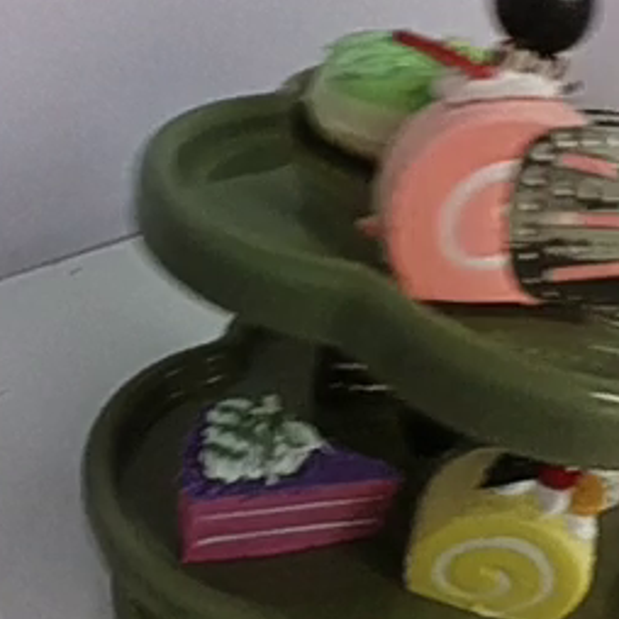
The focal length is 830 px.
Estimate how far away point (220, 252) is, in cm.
18.6
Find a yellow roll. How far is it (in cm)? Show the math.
Pixel: (486, 551)
Edge pixels: (416, 515), (594, 559)
Size in the image = √((594 − 416)² + (559 − 515)²) = 183 px
Actual size ≈ 5.7 cm
Depth = focal length × actual size / size in the image = 830 × 5.7 / 183 = 25.9 cm
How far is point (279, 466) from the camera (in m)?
0.254
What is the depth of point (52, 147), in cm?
59.5
